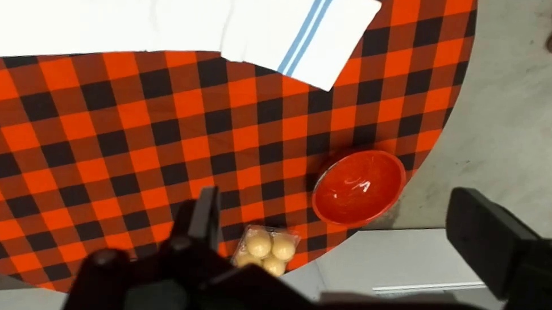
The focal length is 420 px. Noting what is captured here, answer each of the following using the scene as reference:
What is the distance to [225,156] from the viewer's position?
2.196 feet

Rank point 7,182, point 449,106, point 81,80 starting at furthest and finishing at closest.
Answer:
point 449,106 > point 7,182 > point 81,80

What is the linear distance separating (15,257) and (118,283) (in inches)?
28.67

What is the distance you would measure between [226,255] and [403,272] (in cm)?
122.8

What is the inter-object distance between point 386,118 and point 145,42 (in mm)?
401

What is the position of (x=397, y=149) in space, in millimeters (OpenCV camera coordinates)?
(214, -11, 749)

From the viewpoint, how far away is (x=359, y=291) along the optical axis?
1.674 metres

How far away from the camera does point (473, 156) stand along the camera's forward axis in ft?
6.333

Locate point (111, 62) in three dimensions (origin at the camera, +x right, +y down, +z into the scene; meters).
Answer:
(-0.217, -0.122, 0.537)

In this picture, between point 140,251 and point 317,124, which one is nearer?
point 317,124

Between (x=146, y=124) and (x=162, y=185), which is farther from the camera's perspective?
(x=162, y=185)

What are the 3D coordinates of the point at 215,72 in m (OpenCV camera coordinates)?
(-0.085, -0.116, 0.582)

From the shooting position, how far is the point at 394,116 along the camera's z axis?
0.705 metres

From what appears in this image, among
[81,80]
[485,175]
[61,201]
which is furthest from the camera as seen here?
[485,175]

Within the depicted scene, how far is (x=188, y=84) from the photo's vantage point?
582mm

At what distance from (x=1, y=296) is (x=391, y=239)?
1.666 m

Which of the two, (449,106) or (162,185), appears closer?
(162,185)

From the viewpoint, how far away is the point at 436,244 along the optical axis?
6.551ft

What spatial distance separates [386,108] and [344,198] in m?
0.180

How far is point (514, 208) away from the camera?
2.234 meters

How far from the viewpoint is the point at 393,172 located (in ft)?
2.355

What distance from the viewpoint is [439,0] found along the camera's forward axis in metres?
0.603

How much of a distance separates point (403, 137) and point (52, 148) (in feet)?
1.849
